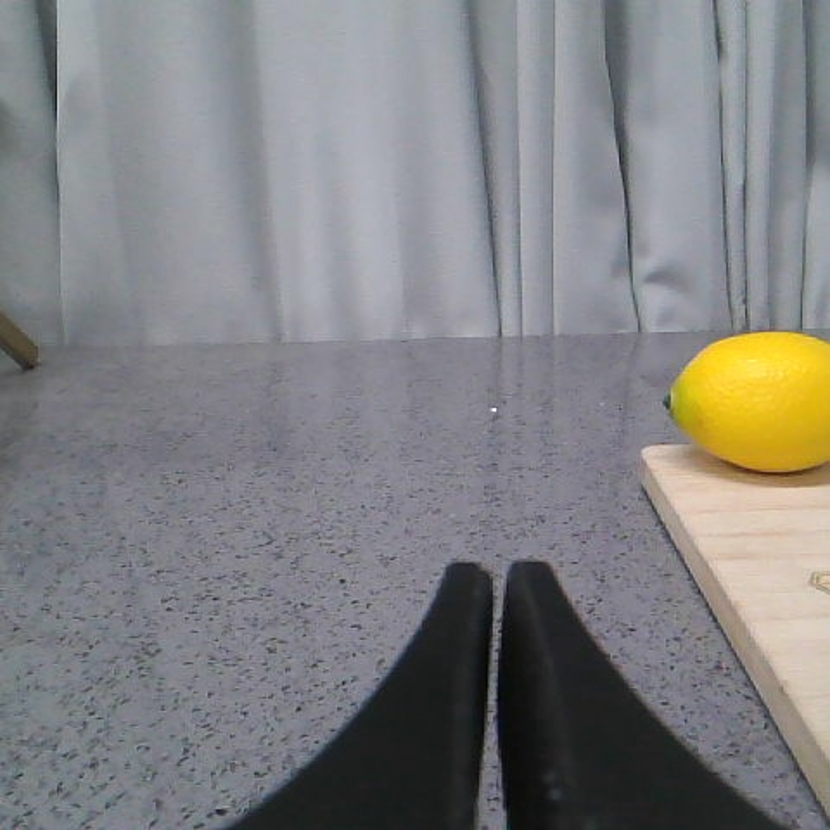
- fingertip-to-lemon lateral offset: right: 12.3 cm
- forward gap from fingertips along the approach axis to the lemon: 24.1 cm
